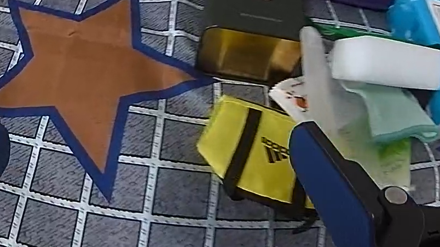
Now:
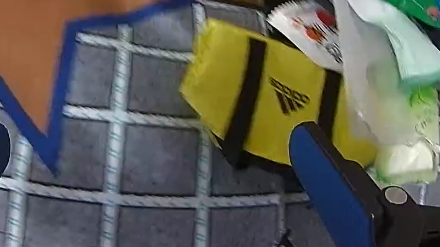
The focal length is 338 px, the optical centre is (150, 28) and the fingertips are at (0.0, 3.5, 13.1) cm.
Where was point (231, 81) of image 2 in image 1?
[232, 139]
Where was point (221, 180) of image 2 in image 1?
[225, 209]
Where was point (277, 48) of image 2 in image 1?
[270, 115]
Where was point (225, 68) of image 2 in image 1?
[228, 130]
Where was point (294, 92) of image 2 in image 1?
[280, 147]
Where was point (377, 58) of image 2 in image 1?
[349, 122]
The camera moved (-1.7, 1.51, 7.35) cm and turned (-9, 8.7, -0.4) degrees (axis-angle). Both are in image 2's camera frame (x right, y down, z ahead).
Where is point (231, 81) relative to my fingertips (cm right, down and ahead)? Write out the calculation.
In image 1: (232, 139)
Lens distortion: small
With the camera's turn undone = (232, 139) rotated by (9, -8.7, 0.4) degrees = (177, 81)
Disparity in x = 177 - 231 = -54 px
Pixels from centre = 177 - 150 = 27 px
Depth = (focal length * move right - pixels from centre * move ahead) / disparity = (338 * (-1.7) - 27 * 7.35) / (-54) = (-574.6 - 198.45) / (-54) = -773.05 / (-54) = 14.3 cm
Right of the camera = (x - centre x) * depth / focal length = (231 - 150) * 14.3 / 338 = 3.4 cm
Down from the camera = (y - centre y) * depth / focal length = (81 - 28) * 14.3 / 338 = 2.2 cm
From the fingertips = (right, down, depth) - fingertips = (3.4, 2.2, 14.3) - (0.0, 3.5, 13.1) = (3.4, -1.3, 1.2) cm
Would the fingertips close on that exact spot? maybe
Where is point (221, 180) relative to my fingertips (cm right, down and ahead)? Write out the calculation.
In image 1: (225, 209)
Lens distortion: too large to triangulate
Estimated depth ~ 15.0 cm
Right of the camera ~ 3.4 cm
Down from the camera ~ 7.4 cm
From the fingertips = (right, down, depth) - fingertips = (3.4, 7.4, 15.0) - (0.0, 3.5, 13.1) = (3.4, 3.9, 1.9) cm
Would the fingertips close on that exact spot? no
